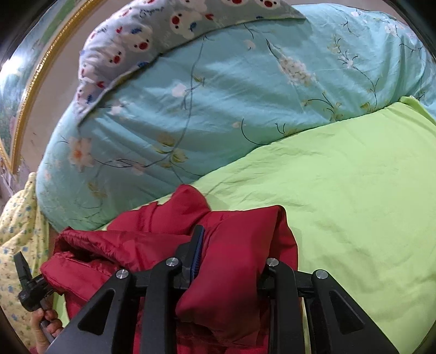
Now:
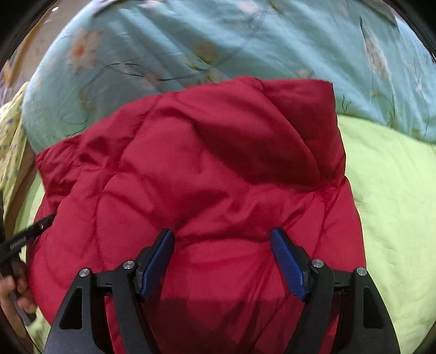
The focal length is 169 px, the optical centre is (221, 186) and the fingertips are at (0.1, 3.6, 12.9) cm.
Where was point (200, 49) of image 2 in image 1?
[161, 137]
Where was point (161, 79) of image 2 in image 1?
[144, 165]
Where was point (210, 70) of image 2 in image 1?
[174, 150]
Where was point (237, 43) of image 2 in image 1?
[182, 125]
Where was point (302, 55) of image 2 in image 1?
[230, 111]
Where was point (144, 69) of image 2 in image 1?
[131, 161]
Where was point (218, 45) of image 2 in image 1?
[172, 132]
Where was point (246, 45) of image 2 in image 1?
[188, 124]
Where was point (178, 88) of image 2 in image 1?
[159, 168]
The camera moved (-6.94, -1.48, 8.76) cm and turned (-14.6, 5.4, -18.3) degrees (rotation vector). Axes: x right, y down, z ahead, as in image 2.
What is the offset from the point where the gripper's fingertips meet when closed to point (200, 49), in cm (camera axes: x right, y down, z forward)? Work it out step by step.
Match in image 1: (161, 137)
Lens distortion: noticeable, but triangulation still works here
Without the rotation = (161, 137) rotated by (14.6, -5.4, 18.3) degrees = (163, 60)
Disparity in x = 163 - 200 = -37 px
Pixels from centre = 163 - 221 = -58 px
Depth = (focal length * move right - pixels from centre * move ahead) / disparity = (169 * (-6.94) - (-58) * 8.76) / (-37) = (-1172.86 - (-508.08)) / (-37) = -664.78 / (-37) = 18.0 cm
Right of the camera ~ -2.9 cm
Down from the camera ~ -19.6 cm
From the fingertips = (right, down, depth) - fingertips = (-2.9, -19.6, 18.0) - (0.1, 3.6, 12.9) = (-3.0, -23.2, 5.1) cm
Between the fingers? no
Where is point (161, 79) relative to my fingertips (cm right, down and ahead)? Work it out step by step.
Match in image 1: (144, 165)
Lens distortion: too large to triangulate
Estimated depth ~ 21.2 cm
Right of the camera ~ -9.3 cm
Down from the camera ~ -16.7 cm
From the fingertips = (right, down, depth) - fingertips = (-9.3, -16.7, 21.2) - (0.1, 3.6, 12.9) = (-9.4, -20.3, 8.3) cm
Between the fingers? no
